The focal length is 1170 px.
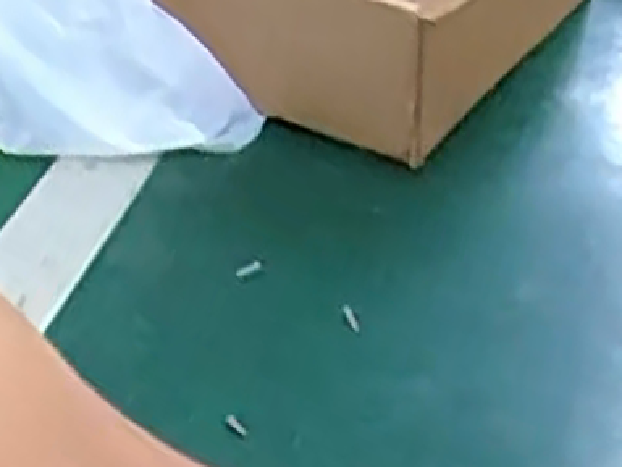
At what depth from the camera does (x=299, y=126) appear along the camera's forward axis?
0.492 metres

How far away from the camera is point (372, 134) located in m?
0.469

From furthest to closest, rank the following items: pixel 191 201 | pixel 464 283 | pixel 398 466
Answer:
pixel 191 201 > pixel 464 283 > pixel 398 466

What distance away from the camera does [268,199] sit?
0.464 meters

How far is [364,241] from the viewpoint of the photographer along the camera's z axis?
0.434 metres

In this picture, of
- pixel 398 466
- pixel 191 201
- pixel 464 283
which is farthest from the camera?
pixel 191 201

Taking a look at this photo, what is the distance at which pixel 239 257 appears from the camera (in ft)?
1.417

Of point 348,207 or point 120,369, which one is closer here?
point 120,369

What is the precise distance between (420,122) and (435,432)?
0.140 metres

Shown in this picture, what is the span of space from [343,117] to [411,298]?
94 millimetres

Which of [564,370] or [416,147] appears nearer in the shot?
[564,370]

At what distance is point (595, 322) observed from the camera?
1.306 ft

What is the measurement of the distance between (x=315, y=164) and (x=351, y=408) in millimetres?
133

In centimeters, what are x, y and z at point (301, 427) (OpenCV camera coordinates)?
(-0.3, 6.0, 37.1)

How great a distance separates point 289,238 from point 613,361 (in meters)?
0.128

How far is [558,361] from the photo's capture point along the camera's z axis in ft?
1.259

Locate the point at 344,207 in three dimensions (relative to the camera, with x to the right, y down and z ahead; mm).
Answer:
(13, -10, 454)

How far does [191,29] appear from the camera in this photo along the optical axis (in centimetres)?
48.5

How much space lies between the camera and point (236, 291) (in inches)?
16.60

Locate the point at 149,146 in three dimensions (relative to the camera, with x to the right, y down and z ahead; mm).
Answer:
(-64, -35, 475)

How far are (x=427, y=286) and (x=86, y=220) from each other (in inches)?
5.20

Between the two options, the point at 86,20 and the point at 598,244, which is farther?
the point at 86,20

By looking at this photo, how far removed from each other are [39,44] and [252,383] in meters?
0.181
